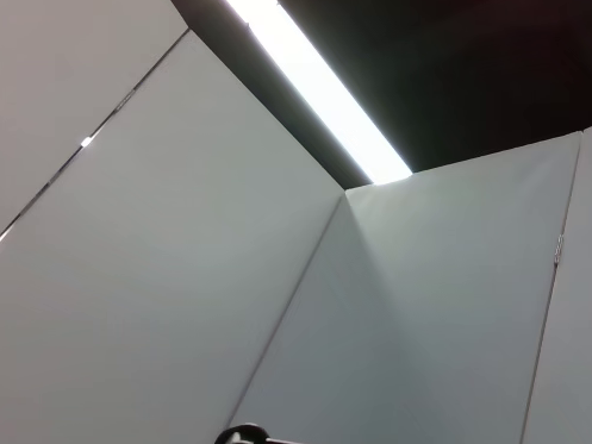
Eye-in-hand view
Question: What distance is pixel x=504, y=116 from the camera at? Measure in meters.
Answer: Approximately 2.887 meters.

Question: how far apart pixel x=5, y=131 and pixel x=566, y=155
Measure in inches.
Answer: Estimated: 26.6 inches.

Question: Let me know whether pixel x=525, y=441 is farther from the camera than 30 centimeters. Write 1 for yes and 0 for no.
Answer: 1

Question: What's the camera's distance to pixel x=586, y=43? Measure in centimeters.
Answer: About 256.0 centimeters.

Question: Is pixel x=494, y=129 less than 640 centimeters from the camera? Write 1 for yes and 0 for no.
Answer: 1

